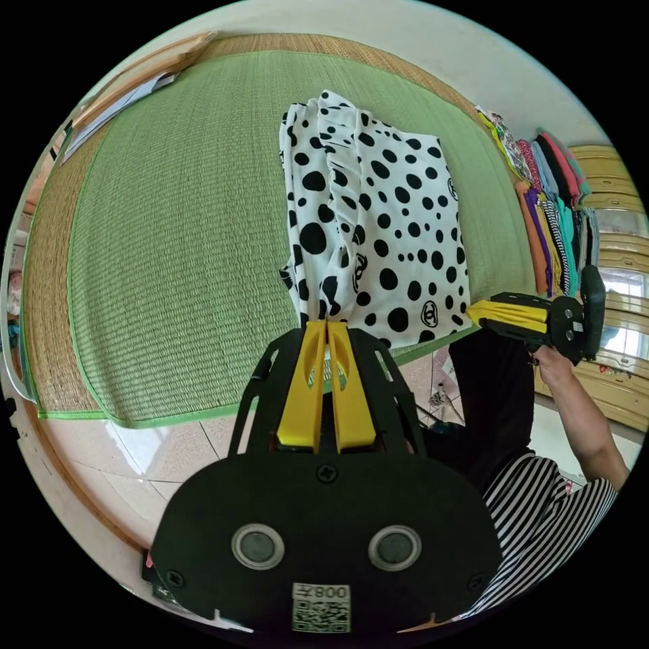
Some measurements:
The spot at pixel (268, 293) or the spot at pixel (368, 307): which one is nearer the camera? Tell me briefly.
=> the spot at pixel (268, 293)
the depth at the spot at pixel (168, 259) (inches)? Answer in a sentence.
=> The spot at pixel (168, 259) sits about 7.0 in away.
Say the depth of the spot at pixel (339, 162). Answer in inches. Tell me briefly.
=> Around 7.8 in.
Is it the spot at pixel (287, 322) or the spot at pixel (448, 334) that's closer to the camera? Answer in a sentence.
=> The spot at pixel (287, 322) is in front.
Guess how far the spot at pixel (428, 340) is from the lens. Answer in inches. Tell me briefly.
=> About 11.1 in.
